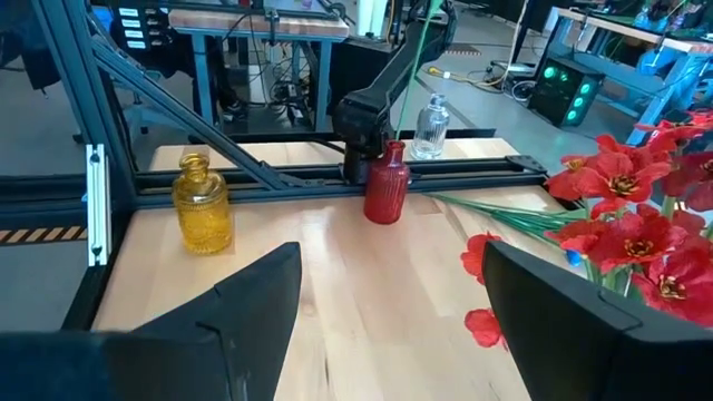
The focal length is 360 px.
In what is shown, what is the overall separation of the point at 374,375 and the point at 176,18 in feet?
5.471

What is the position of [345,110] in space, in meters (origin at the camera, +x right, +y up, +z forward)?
(-0.013, 0.128, 0.537)

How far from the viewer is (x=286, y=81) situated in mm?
2617

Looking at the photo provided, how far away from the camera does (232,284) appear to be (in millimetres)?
76

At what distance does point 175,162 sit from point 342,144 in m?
0.315

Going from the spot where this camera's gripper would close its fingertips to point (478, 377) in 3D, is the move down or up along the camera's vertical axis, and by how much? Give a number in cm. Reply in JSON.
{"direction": "down", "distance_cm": 17.1}

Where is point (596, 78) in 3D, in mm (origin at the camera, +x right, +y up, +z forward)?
(1994, 981, 2961)

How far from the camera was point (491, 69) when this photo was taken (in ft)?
12.640

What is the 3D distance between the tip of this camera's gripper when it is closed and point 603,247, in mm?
120

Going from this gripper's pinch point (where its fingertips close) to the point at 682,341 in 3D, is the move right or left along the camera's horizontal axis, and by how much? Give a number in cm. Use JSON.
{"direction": "right", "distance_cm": 3.7}

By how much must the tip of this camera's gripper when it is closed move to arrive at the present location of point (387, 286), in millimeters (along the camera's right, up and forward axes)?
(31, -95, 354)

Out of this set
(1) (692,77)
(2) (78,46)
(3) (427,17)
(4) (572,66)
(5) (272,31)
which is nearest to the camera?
(2) (78,46)

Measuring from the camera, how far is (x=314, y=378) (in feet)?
1.182

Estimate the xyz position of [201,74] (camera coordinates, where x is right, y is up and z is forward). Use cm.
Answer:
(-69.6, 56.0, 163.6)

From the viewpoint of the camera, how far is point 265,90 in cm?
264.8

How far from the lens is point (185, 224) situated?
0.448 m

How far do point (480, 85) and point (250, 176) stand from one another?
3.635 m

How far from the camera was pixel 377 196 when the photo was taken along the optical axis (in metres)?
0.545

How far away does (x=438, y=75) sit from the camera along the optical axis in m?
3.900

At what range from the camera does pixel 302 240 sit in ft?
1.696

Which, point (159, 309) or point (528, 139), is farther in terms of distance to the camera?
point (528, 139)

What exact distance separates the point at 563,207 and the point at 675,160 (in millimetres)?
544

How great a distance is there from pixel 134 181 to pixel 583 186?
55.3 cm

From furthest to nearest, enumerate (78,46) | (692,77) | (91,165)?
1. (692,77)
2. (91,165)
3. (78,46)

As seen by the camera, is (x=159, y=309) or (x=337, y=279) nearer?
(x=159, y=309)

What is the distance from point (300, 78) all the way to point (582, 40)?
2.582 metres

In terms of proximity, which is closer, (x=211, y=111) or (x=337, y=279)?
(x=337, y=279)
